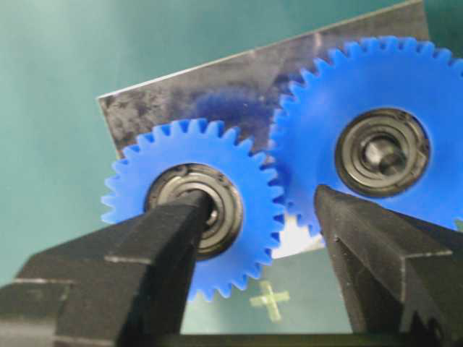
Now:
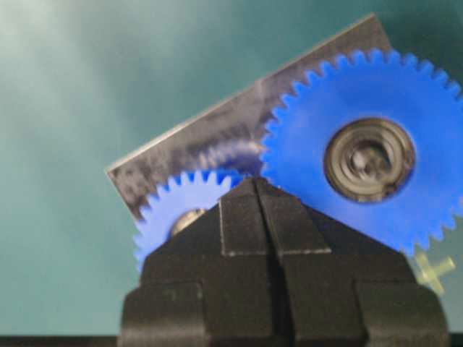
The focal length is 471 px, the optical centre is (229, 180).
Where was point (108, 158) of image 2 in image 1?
[102, 84]
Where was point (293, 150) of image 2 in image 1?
[305, 124]
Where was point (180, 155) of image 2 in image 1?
[181, 98]
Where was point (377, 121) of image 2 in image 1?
[397, 113]
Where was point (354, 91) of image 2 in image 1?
[386, 76]
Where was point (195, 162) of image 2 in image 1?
[196, 109]
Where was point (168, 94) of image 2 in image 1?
[183, 30]
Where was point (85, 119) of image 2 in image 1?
[86, 36]
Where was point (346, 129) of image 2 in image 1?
[364, 117]
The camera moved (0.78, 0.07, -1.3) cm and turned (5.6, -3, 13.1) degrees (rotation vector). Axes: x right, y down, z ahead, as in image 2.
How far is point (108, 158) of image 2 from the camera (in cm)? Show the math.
Match in image 1: (102, 84)
Lens distortion: small
With the camera's turn undone = (102, 84) rotated by (-5.6, 3, -13.1) degrees = (117, 159)
Disparity in x = 117 - 108 = 9 px, too small to triangulate
Depth by eye ~ 25.6 cm
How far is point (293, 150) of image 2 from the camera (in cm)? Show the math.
Match in image 1: (305, 124)
Lens distortion: small
With the camera's turn undone = (305, 124) rotated by (-5.6, 3, -13.1) degrees = (320, 151)
Disparity in x = 320 - 293 = 27 px
Pixels from centre = 320 - 229 = 91 px
Depth = (focal length * move right - pixels from centre * move ahead) / disparity = (471 * 0.78 - 91 * (-1.3)) / 27 = (367.38 - (-118.3)) / 27 = 485.68 / 27 = 18.0 cm
